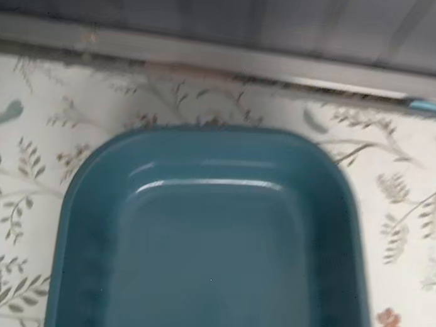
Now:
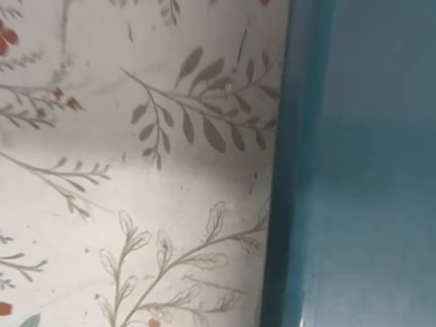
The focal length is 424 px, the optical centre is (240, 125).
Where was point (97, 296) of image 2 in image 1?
out of view
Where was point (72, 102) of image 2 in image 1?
out of view
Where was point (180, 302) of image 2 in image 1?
out of view
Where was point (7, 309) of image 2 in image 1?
out of view
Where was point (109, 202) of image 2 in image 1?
out of view
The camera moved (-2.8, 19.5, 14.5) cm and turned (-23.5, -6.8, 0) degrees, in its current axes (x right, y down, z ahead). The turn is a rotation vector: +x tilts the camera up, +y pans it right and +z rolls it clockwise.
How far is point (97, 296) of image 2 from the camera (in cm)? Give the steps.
In image 1: out of view, so can't triangulate
Depth by eye ≈ 17.1 cm
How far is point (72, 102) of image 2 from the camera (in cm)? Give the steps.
In image 1: out of view, so can't triangulate
Depth by eye ≈ 16.8 cm
